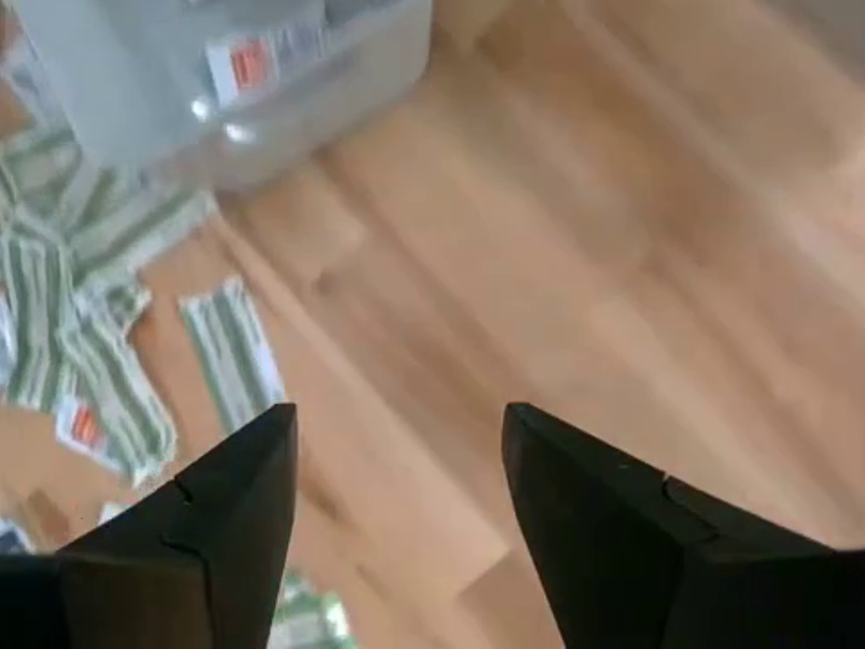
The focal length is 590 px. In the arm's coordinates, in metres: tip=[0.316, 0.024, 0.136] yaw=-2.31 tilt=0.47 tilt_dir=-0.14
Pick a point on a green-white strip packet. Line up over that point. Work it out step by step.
Green-white strip packet: at (220, 316)
Going straight down, the gripper lands at: (471, 374)
Gap right in the picture ≈ -0.115 m
Gap up in the picture ≈ 0.025 m
Picture right, in the arm's axes = (cos(yaw), sin(yaw)) = (cos(-2.31), sin(-2.31)) = (-0.674, -0.739)
Picture up, in the arm's axes = (-sin(yaw), cos(yaw)) = (0.739, -0.674)
Move = gap right · picture right + gap up · picture up = -0.115 · (-0.674, -0.739) + 0.025 · (0.739, -0.674) = (0.096, 0.068) m
New position = tip + move = (0.316, 0.024) + (0.096, 0.068) = (0.412, 0.092) m
Distance to move = √(0.096² + 0.068²) = 0.118 m
Lined up already (within 0.02 m)? 0.118 ≥ 0.02, so no
